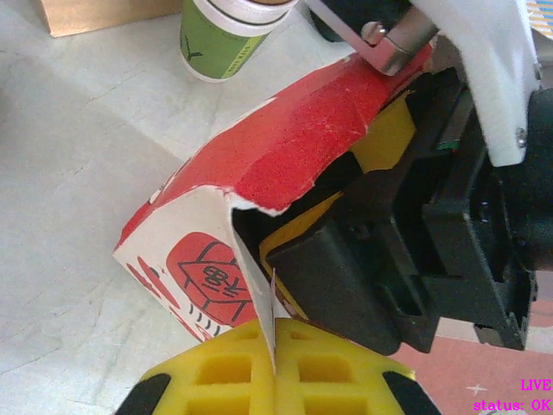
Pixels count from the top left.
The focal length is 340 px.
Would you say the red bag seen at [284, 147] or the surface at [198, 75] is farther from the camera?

the surface at [198, 75]

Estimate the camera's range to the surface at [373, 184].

roughly 9.6 cm

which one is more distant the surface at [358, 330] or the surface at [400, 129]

the surface at [400, 129]

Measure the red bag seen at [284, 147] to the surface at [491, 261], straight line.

roughly 6.3 cm

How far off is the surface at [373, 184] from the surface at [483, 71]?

roughly 3.7 cm

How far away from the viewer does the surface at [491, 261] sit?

roughly 9.0 cm

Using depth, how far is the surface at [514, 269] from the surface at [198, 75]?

roughly 31.8 cm

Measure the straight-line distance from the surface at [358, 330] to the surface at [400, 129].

roughly 8.7 cm

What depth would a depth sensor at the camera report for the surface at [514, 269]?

roughly 10.0 cm

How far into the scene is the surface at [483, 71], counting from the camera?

roughly 7.7 cm

